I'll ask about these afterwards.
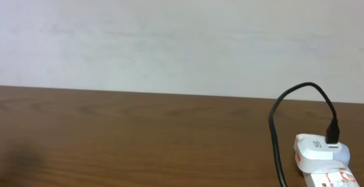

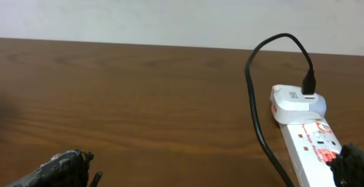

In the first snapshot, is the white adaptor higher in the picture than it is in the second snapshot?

No

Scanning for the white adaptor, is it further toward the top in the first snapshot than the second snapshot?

No

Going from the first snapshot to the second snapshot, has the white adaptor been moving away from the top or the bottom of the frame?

The bottom

